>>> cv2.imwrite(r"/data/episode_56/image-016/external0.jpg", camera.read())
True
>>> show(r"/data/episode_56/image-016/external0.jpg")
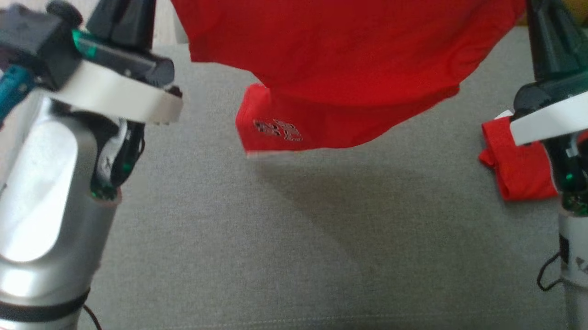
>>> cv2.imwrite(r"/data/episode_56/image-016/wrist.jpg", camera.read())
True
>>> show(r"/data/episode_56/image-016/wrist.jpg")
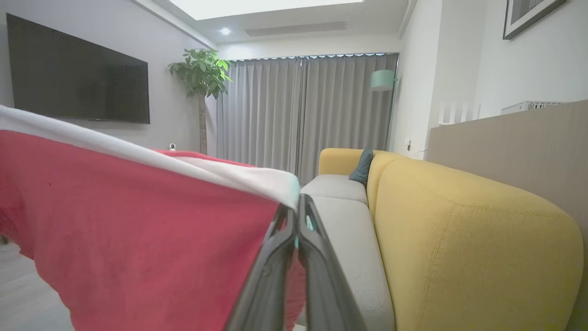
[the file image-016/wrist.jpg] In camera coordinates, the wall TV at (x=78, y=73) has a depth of 1.98 metres.
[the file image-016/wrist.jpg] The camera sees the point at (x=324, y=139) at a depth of 3.78 metres.
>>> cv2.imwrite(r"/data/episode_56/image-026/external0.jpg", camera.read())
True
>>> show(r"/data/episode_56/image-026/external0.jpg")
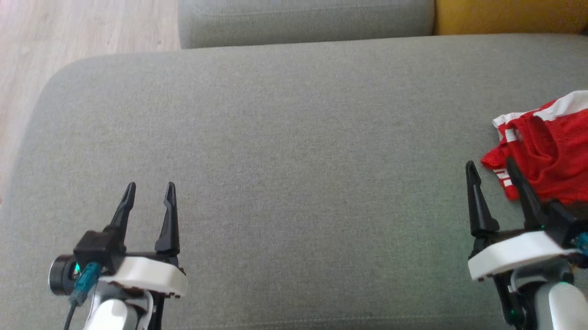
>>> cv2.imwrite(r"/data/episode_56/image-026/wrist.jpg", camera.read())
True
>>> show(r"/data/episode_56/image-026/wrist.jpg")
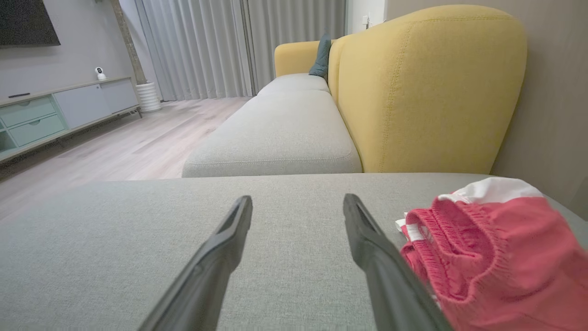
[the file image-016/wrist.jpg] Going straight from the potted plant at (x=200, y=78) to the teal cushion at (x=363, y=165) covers 2.56 metres.
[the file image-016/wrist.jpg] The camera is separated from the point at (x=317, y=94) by 3.70 metres.
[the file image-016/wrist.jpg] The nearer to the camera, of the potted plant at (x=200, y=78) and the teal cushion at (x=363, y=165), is the teal cushion.
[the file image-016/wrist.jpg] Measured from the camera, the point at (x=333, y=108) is 3.67 metres away.
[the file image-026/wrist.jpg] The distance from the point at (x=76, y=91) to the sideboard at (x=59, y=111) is 0.26 metres.
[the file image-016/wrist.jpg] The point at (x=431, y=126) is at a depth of 1.62 metres.
